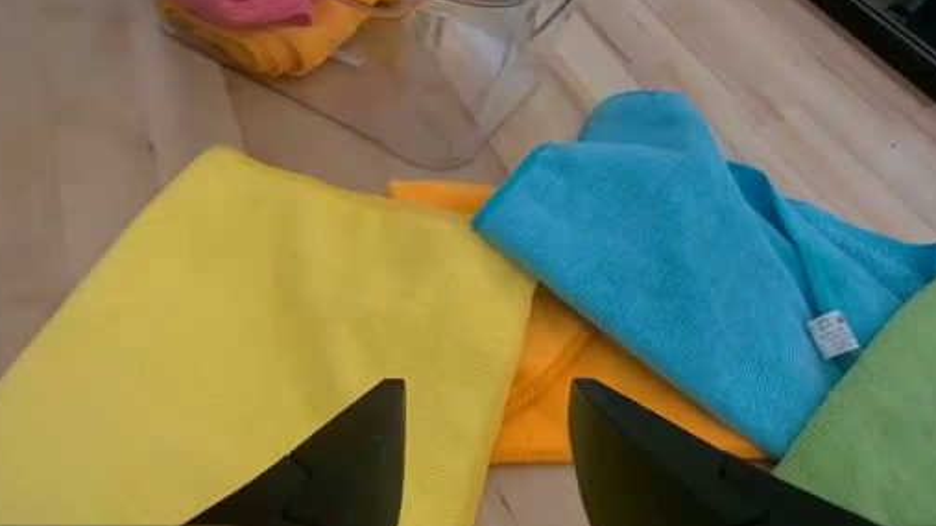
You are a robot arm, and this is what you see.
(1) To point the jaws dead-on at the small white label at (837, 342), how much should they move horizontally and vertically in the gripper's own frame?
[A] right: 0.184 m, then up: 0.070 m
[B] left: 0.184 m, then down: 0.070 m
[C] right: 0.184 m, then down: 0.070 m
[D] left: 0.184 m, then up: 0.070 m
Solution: [C]
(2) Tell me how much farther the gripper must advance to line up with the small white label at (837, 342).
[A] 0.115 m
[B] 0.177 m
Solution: [B]
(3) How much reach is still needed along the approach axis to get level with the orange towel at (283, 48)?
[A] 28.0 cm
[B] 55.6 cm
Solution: [A]
